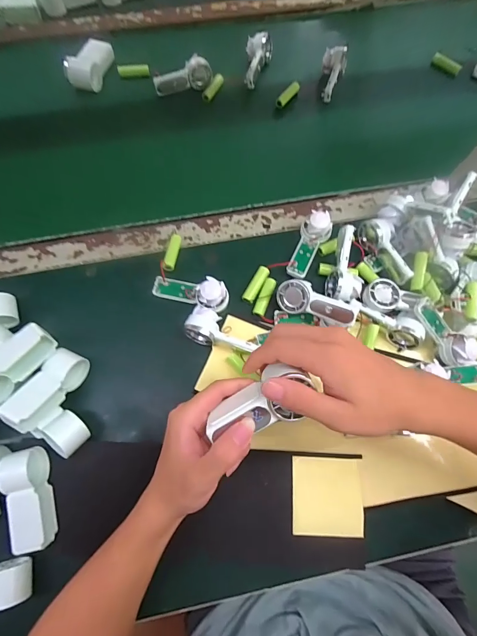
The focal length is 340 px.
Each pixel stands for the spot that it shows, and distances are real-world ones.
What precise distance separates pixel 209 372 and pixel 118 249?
0.687 feet

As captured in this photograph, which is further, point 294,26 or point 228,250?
point 294,26

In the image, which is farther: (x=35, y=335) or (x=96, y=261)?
(x=96, y=261)

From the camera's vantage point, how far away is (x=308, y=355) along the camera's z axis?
269 mm

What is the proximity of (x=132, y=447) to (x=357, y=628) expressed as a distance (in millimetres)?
321

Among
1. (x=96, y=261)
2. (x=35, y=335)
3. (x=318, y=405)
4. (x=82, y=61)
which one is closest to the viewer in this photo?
(x=318, y=405)

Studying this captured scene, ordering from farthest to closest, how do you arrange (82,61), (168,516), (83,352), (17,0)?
(17,0)
(82,61)
(83,352)
(168,516)

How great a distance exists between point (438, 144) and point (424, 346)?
307mm

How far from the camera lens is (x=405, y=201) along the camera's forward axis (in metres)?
0.444

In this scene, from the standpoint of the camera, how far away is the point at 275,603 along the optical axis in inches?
16.95

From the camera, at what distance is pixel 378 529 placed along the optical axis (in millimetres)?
363

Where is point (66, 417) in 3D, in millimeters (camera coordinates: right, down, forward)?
(-183, 106, 367)

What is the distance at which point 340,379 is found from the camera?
0.256 meters

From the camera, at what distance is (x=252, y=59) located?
0.551 metres

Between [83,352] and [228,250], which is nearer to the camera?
[83,352]

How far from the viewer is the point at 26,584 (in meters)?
0.331

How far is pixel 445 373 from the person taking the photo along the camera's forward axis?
1.251 feet

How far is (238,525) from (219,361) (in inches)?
6.76

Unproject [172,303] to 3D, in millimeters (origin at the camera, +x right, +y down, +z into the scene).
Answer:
(-83, -18, 430)

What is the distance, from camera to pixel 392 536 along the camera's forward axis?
1.184 feet

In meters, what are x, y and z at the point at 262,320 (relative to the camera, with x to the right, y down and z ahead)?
(0.029, 0.003, 0.421)

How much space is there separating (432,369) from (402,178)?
0.311 m

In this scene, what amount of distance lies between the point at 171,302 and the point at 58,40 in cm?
52.0
